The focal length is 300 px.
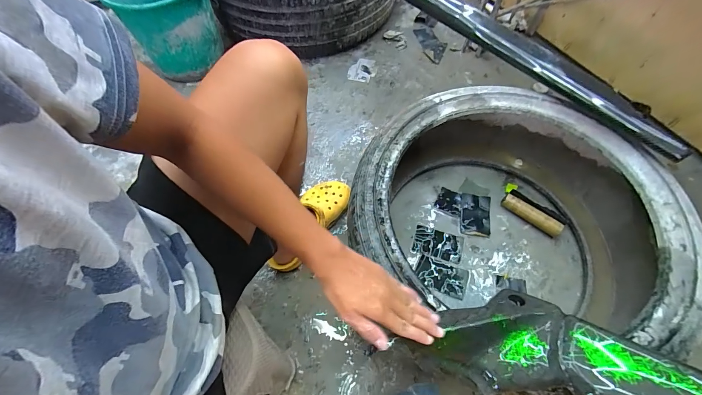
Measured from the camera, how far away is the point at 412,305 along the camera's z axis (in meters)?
0.409

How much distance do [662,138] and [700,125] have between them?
447 mm

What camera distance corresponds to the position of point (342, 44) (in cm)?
101.8

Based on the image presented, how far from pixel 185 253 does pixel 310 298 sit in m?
0.364

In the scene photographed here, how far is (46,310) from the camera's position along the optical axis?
0.185 meters

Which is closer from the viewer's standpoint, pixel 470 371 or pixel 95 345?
pixel 95 345

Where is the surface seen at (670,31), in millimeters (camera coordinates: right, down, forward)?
(823, -427, 783)

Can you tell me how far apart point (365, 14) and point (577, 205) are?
0.822 metres

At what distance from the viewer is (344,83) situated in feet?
3.298

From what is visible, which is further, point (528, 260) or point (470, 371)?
point (528, 260)

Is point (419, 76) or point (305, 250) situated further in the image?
point (419, 76)

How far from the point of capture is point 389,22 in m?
1.160

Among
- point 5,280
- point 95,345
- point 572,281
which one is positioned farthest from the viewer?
point 572,281

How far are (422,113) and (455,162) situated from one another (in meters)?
0.255

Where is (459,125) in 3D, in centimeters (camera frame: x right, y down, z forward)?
(27.8, -18.5, 77.8)

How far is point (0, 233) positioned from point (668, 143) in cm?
86.4

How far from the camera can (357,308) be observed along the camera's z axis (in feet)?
1.221

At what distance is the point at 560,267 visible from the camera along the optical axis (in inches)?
27.61

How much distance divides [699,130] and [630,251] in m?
0.493

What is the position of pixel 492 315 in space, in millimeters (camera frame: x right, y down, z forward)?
(202, 168, 434)

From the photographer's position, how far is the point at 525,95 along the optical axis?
2.116 feet

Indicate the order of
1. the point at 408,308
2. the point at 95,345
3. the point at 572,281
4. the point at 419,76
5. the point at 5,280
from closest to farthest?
1. the point at 5,280
2. the point at 95,345
3. the point at 408,308
4. the point at 572,281
5. the point at 419,76

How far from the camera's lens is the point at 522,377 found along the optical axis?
395mm
